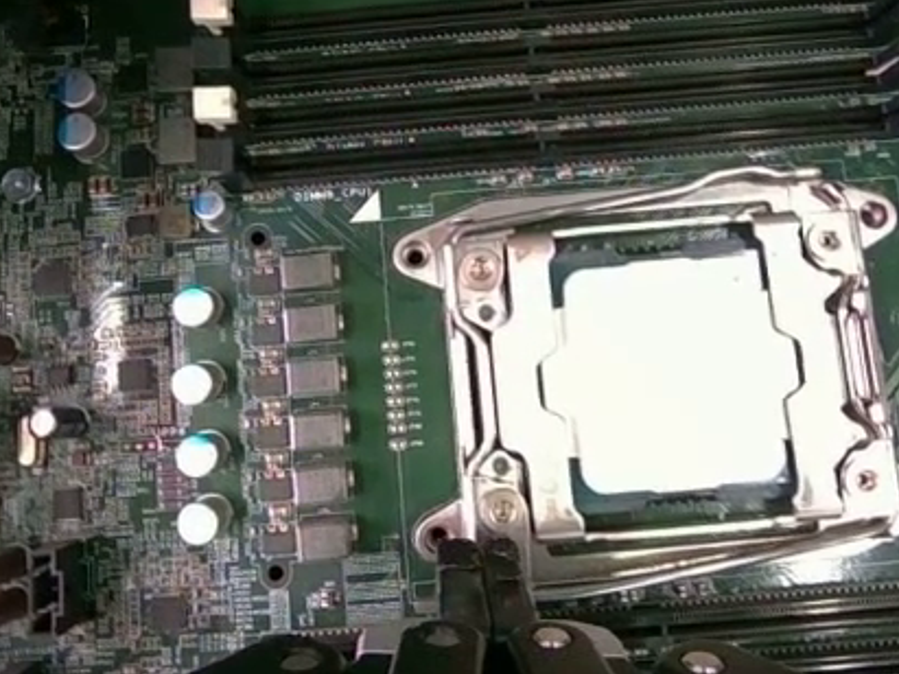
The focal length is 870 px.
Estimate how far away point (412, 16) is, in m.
0.183
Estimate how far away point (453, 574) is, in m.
0.144
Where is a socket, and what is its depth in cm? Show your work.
Position in the image: (812, 489)
Edge pixels: (452, 408), (880, 354)
Apparent size = sqrt((880 - 452)**2 + (408 - 354)**2) = 431 px
Physical size ~ 8.3 cm
Depth = focal length * physical size / apparent size = 870 * 8.3 / 431 = 16.8 cm
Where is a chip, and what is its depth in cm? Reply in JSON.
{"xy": [681, 368], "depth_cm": 16.5}
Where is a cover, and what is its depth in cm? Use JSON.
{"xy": [521, 359], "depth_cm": 16.8}
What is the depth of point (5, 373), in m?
0.176
